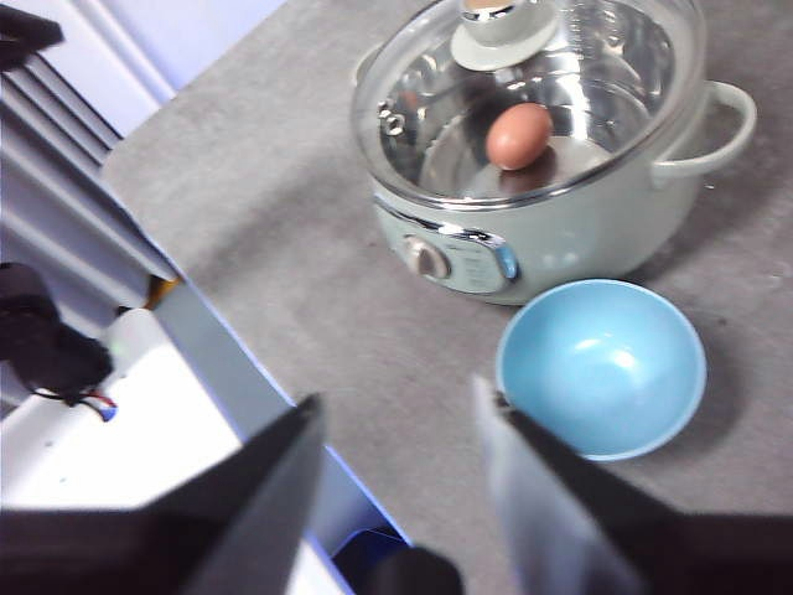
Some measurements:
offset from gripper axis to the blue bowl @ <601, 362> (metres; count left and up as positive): -0.137, -0.113
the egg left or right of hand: right
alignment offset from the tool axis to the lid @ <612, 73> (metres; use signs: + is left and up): -0.160, 0.075
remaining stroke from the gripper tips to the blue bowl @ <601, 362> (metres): 0.233
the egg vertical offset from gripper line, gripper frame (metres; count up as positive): 0.033
